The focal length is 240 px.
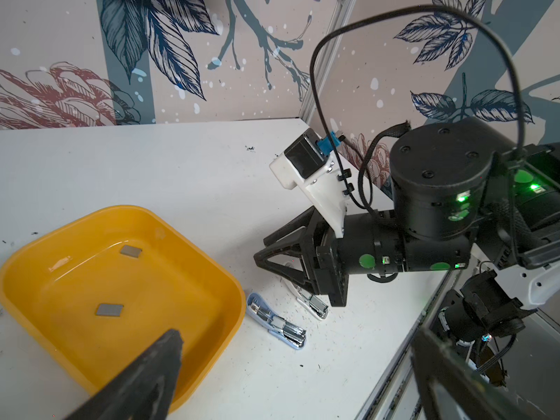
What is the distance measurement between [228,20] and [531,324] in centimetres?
102.7

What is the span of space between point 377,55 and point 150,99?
661 mm

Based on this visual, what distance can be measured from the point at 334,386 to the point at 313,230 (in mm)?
250

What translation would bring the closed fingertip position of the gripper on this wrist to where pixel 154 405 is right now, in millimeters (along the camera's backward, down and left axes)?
(10, 13, 48)

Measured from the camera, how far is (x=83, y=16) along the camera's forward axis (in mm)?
457

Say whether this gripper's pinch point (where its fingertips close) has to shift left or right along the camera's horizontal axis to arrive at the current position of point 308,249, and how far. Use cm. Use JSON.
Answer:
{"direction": "right", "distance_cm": 2.1}

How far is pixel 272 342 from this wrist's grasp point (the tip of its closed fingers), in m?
0.291

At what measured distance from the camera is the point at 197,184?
52.6cm

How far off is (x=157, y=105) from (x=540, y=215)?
0.741 m

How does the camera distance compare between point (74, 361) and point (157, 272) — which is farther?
point (157, 272)

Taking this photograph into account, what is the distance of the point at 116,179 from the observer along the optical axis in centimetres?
47.0

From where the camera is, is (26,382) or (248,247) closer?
(26,382)

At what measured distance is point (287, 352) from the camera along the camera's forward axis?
349 millimetres

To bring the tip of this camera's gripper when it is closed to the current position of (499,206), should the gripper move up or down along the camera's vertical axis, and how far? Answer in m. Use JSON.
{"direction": "up", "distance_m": 0.051}

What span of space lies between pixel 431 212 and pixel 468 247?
63mm

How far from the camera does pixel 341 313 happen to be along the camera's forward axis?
0.418m

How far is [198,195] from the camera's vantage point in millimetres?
506

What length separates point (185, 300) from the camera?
1.174ft

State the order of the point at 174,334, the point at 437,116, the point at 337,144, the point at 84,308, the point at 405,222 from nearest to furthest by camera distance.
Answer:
1. the point at 174,334
2. the point at 405,222
3. the point at 337,144
4. the point at 84,308
5. the point at 437,116

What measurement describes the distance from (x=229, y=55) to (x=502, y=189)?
2.324 feet

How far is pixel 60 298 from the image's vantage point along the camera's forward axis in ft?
1.027

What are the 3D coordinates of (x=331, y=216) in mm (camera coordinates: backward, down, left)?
(-213, 6, -48)

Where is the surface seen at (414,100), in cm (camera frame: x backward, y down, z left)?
(-65.8, -29.9, -39.5)

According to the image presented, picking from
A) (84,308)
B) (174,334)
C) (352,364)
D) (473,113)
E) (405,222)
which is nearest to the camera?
(174,334)

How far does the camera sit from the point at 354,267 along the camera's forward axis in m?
0.221

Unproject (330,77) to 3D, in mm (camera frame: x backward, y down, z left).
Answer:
(-858, -459, -189)

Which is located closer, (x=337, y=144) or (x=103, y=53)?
(x=337, y=144)
